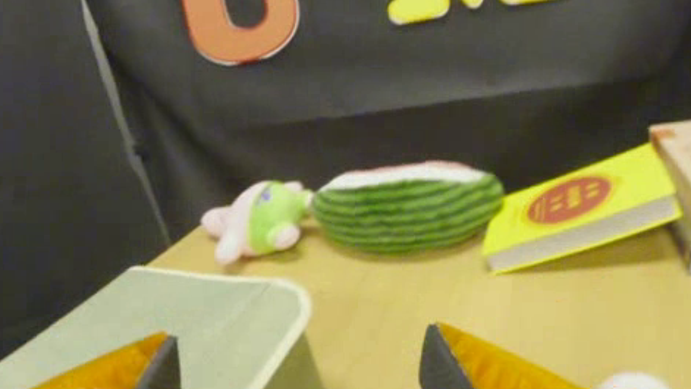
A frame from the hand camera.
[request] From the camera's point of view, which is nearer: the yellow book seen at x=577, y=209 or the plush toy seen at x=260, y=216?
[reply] The yellow book
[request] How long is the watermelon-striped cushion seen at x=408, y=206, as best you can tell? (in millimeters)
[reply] Roughly 296 millimeters
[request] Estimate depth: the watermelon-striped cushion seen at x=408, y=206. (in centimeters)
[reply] Roughly 66.6 centimeters
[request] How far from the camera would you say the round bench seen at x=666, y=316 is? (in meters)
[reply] Roughly 0.387 meters
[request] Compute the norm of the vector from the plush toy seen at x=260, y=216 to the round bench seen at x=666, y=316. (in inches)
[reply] Roughly 24.6 inches
